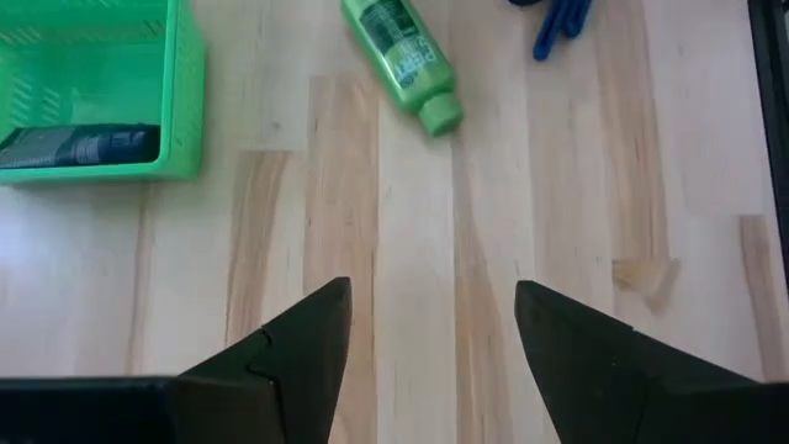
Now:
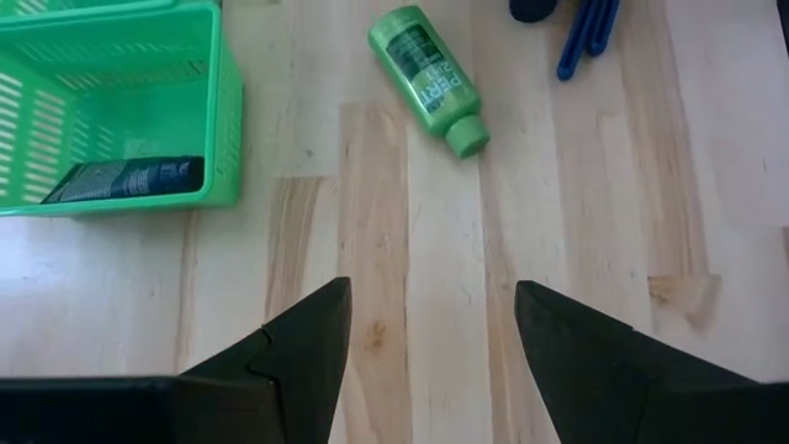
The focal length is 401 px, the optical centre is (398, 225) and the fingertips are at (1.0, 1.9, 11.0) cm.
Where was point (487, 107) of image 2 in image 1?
[461, 85]
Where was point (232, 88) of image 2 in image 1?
[193, 52]
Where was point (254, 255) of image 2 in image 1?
[215, 231]
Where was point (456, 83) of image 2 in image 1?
[431, 58]
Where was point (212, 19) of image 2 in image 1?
out of view
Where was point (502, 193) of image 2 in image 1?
[474, 174]
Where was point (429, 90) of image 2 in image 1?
[403, 65]
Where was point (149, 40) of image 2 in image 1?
out of view
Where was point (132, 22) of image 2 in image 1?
out of view
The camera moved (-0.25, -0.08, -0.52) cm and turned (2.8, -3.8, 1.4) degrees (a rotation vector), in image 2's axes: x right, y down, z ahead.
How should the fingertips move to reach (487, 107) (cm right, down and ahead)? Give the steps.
Match in image 1: (461, 85)
Lens distortion: small
Corrected for the turn = (461, 85) rotated by (-2.8, 3.8, -1.4) degrees = (484, 103)
Parallax in y = 103 - 107 = -4 px, too small to triangulate
Depth: about 25.1 cm
Right of the camera = (x - centre x) * depth / focal length = (487 - 398) * 25.1 / 401 = 5.6 cm
Down from the camera = (y - centre y) * depth / focal length = (107 - 225) * 25.1 / 401 = -7.4 cm
From the fingertips = (right, down, depth) - fingertips = (5.6, -7.4, 25.1) - (1.0, 1.9, 11.0) = (4.6, -9.3, 14.1) cm
Between the fingers? no
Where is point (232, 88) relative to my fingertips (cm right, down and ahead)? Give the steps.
Match in image 1: (193, 52)
Lens distortion: small
Corrected for the turn = (193, 52) rotated by (-2.8, 3.8, -1.4) degrees = (225, 84)
Parallax in x = 225 - 232 = -7 px, too small to triangulate
Depth: about 24.6 cm
Right of the camera: about -10.3 cm
Down from the camera: about -8.5 cm
From the fingertips = (right, down, depth) - fingertips = (-10.3, -8.5, 24.6) - (1.0, 1.9, 11.0) = (-11.3, -10.4, 13.6) cm
Between the fingers? no
